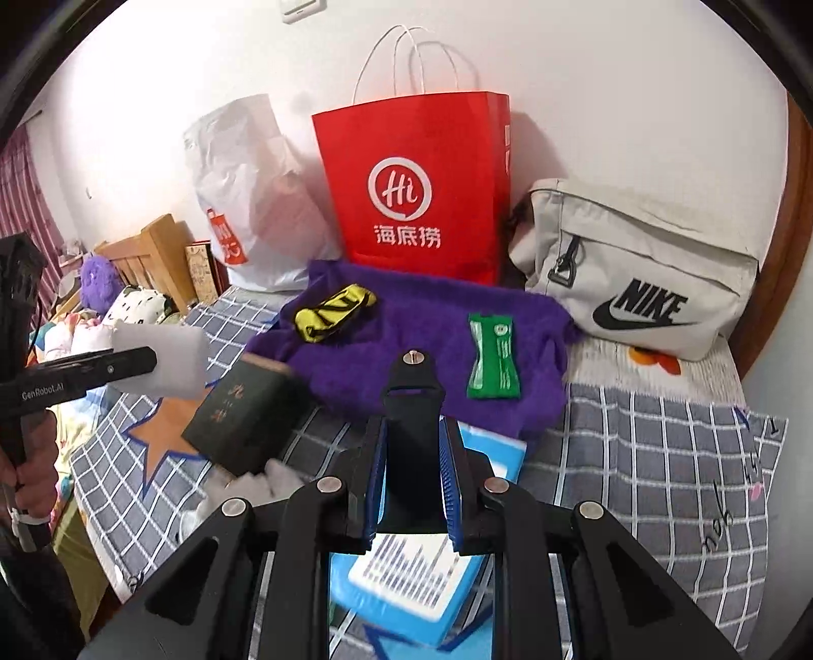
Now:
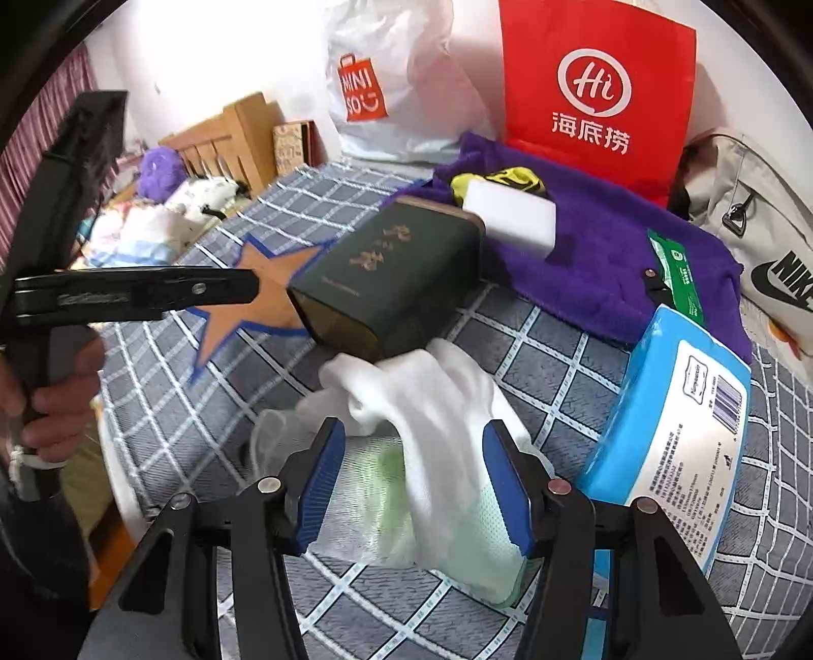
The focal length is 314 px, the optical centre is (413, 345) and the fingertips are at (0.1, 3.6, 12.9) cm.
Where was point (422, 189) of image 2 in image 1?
[270, 332]
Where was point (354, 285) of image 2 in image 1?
[210, 434]
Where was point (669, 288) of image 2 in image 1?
[480, 369]
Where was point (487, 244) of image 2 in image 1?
[303, 382]
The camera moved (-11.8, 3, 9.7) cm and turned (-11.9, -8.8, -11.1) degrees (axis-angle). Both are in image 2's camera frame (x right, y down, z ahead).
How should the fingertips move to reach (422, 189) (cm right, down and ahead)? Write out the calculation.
Same point in image 1: (270, 332)
Lens distortion: too large to triangulate
Estimated depth ≈ 27.9 cm
Right of the camera ≈ 0.9 cm
Down from the camera ≈ -15.2 cm
Offset = (right, down, depth) − fingertips = (0.9, -15.2, 27.9) − (0.1, 3.6, 12.9) = (0.8, -18.8, 15.0) cm
If I closed now, would that point be between the fingertips? no
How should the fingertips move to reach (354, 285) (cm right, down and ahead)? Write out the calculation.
Same point in image 1: (210, 434)
Lens distortion: too large to triangulate
Estimated depth ≈ 17.0 cm
Right of the camera = (x − centre x) × depth ÷ focal length = (354 − 413) × 17.0 ÷ 314 = -3.2 cm
Down from the camera = (y − centre y) × depth ÷ focal length = (285 − 345) × 17.0 ÷ 314 = -3.2 cm
Offset = (right, down, depth) − fingertips = (-3.2, -3.2, 17.0) − (0.1, 3.6, 12.9) = (-3.3, -6.8, 4.1) cm
If I closed now, would that point be between the fingertips? no
